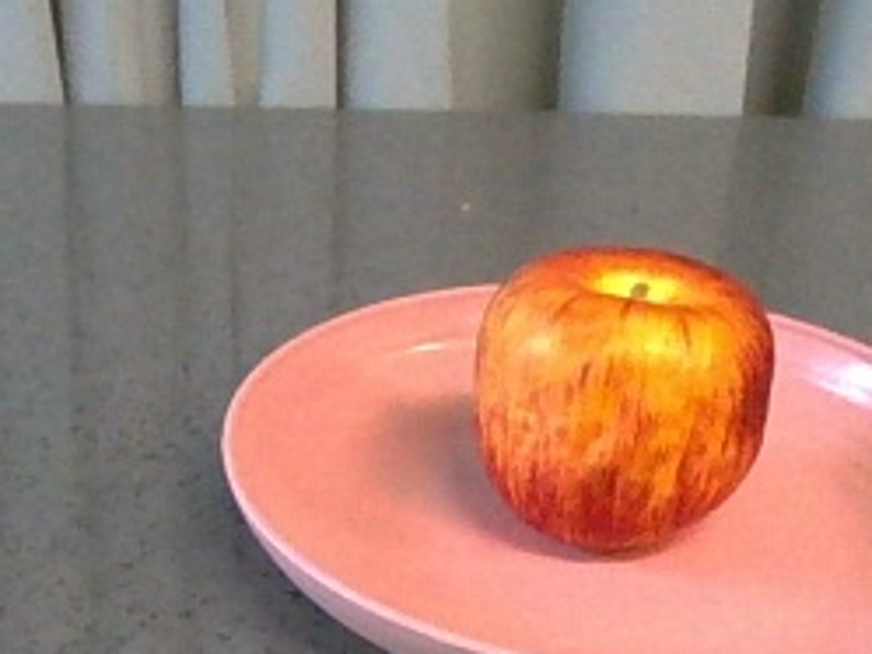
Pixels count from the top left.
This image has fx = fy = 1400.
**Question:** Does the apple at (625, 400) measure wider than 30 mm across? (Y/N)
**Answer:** Y

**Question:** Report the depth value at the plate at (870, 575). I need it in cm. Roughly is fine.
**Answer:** Around 33 cm.

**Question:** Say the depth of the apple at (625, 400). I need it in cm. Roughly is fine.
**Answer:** Maybe 30 cm.

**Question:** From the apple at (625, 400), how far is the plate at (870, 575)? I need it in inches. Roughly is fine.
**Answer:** About 3 in apart.

